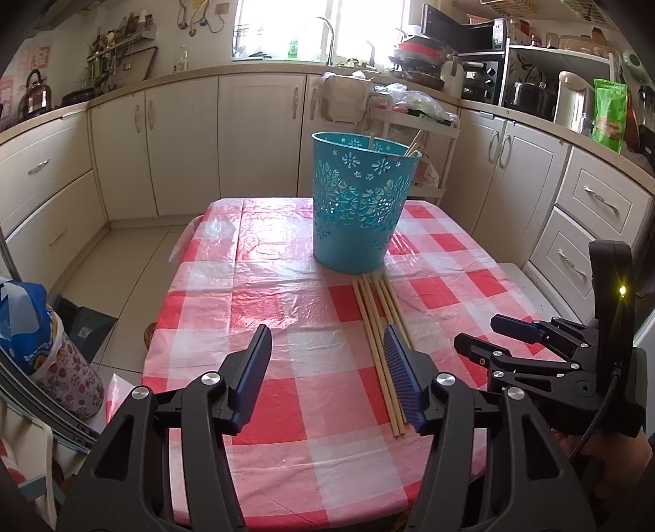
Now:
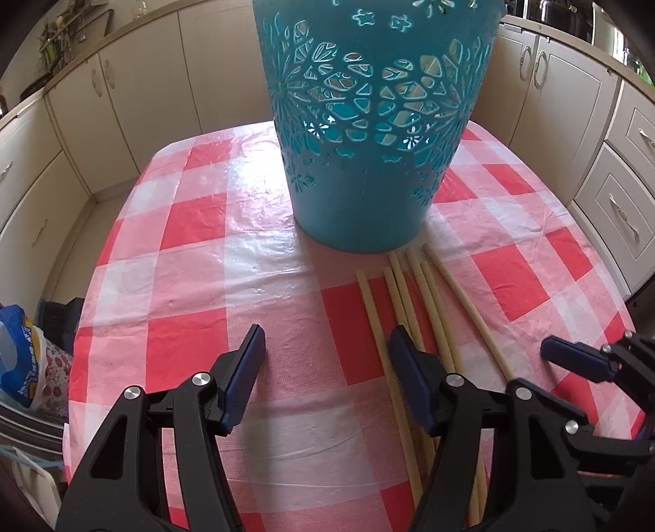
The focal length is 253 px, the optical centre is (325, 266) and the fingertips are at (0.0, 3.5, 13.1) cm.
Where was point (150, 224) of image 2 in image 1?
[223, 245]
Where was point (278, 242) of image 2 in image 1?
[304, 264]
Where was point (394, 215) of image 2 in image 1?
[364, 253]
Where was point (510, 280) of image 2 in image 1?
[432, 292]
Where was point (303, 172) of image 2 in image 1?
[325, 230]
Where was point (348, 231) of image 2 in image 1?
[343, 262]
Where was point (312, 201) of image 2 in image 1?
[327, 245]
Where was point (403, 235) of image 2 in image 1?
[370, 267]
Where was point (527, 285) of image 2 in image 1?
[444, 295]
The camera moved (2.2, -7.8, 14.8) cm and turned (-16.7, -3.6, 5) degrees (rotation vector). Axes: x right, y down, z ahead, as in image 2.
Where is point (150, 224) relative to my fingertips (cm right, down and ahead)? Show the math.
Same point in image 1: (223, 245)
Lens distortion: too large to triangulate
Depth ≈ 17.8 cm
Right of the camera ≈ -15.2 cm
Down from the camera ≈ -3.6 cm
From the fingertips = (right, down, depth) - fingertips = (-15.2, -3.6, 17.8) - (0.0, 3.5, 13.1) = (-15.2, -7.1, 4.7) cm
Between the fingers? no
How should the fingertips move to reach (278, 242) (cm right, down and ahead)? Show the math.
Same point in image 1: (304, 264)
Lens distortion: small
Corrected for the turn = (304, 264) rotated by (16.7, 3.6, -5) degrees = (316, 189)
Disparity in y = 189 - 242 = -53 px
Pixels from centre = 189 - 266 = -77 px
Depth = (focal length * move down - pixels from centre * move ahead) / disparity = (253 * (-7.8) - (-77) * 14.8) / (-53) = (-1973.4 - (-1139.6)) / (-53) = -833.8 / (-53) = 15.7 cm
Right of the camera = (x - centre x) * depth / focal length = (278 - 325) * 15.7 / 253 = -2.9 cm
Down from the camera = (y - centre y) * depth / focal length = (242 - 266) * 15.7 / 253 = -1.5 cm
From the fingertips = (right, down, depth) - fingertips = (-2.9, -1.5, 15.7) - (0.0, 3.5, 13.1) = (-2.9, -5.0, 2.6) cm
Between the fingers? no
